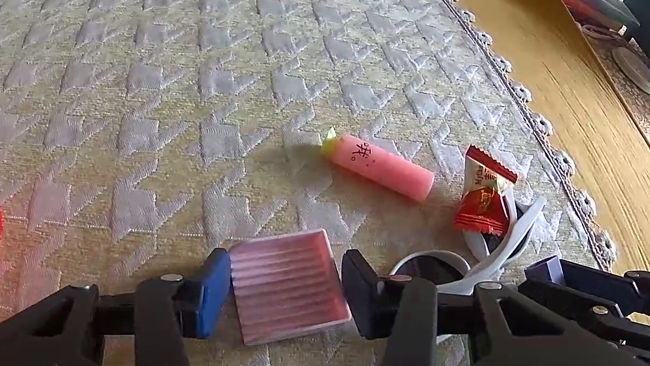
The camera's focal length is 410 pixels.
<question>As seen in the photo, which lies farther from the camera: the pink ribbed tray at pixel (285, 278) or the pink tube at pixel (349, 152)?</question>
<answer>The pink tube</answer>
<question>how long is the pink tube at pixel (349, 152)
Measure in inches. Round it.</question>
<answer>About 2 inches</answer>
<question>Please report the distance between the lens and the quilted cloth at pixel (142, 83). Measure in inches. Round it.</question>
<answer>About 9 inches</answer>
